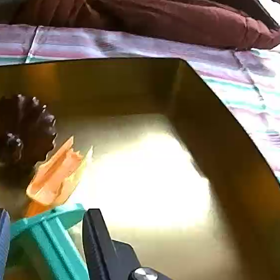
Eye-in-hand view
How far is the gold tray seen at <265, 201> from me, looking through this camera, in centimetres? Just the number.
24.5
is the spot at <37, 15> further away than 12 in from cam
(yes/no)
Yes
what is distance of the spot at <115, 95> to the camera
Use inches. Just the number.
13.8
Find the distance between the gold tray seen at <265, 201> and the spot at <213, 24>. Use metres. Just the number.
0.357
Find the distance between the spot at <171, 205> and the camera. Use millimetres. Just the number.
267
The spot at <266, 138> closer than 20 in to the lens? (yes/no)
Yes
